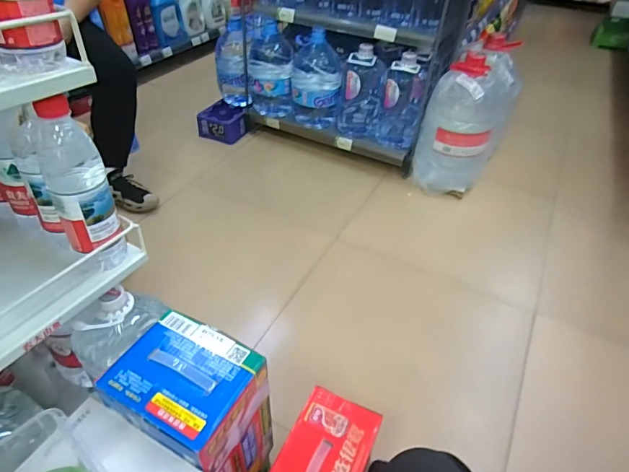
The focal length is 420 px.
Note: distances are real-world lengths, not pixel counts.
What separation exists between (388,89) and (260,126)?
0.675 meters

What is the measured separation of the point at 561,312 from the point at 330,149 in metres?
1.043

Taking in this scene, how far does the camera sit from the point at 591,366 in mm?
1092

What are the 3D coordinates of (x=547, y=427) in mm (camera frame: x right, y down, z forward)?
(563, 462, 1018)

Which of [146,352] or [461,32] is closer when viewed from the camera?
[146,352]

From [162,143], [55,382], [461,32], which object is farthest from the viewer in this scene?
[162,143]

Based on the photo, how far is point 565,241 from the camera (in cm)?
140.7

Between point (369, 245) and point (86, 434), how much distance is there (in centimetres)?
96.7

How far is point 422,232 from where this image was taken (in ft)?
4.613

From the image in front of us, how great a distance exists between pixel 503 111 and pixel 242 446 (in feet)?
4.691

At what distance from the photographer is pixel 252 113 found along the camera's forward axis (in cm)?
184.9

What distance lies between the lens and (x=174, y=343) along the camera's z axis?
1.898 feet

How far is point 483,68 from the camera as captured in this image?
4.572 feet

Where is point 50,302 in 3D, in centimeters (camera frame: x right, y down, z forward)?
(-32.6, 8.2, 52.2)

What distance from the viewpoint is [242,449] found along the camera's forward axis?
1.994ft

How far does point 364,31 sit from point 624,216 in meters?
1.169

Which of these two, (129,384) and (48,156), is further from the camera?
(129,384)

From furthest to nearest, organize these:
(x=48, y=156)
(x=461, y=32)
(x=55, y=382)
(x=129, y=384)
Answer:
(x=461, y=32) → (x=55, y=382) → (x=129, y=384) → (x=48, y=156)

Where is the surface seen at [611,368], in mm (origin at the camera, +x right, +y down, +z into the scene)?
(757, 338, 1077)

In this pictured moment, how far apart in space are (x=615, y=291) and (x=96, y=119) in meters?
1.680

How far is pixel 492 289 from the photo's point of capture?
1266mm

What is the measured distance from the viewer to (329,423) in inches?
27.70

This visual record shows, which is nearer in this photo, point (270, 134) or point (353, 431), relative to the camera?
point (353, 431)
